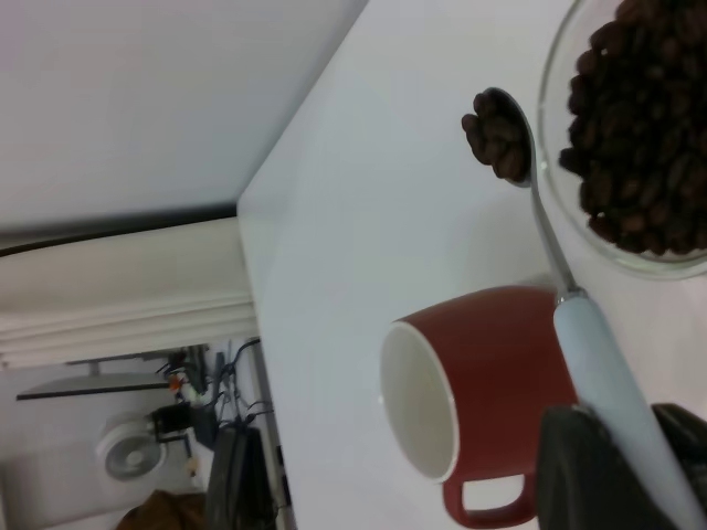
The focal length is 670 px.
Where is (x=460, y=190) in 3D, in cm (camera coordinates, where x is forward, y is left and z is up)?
(41.7, -6.9, 5.1)

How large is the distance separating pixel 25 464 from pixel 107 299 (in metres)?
2.323

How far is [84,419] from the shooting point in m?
2.883

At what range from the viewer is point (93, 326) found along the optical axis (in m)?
0.888

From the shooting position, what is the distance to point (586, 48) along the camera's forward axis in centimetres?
20.7

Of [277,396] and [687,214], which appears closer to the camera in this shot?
[687,214]

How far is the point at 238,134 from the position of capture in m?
0.724

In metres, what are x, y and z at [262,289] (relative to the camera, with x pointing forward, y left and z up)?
(0.894, 0.114, -0.024)

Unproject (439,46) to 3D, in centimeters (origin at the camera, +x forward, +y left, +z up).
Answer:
(41.8, -5.6, 13.9)

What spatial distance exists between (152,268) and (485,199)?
628 millimetres

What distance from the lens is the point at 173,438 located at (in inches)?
92.15

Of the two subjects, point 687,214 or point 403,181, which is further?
point 403,181

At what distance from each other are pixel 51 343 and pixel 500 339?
0.739 metres

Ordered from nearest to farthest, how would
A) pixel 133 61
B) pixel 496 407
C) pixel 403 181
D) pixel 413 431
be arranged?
pixel 496 407, pixel 413 431, pixel 403 181, pixel 133 61

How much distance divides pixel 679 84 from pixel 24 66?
49.4 cm

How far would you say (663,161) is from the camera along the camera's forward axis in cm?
19.0

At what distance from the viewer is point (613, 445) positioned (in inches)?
4.20

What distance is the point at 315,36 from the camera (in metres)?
0.553

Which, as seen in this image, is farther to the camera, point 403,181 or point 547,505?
point 403,181

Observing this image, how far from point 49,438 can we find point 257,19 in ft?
9.045

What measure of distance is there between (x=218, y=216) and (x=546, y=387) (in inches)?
30.34

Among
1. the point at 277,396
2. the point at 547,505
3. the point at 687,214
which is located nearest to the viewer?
the point at 547,505

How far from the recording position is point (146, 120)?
656mm
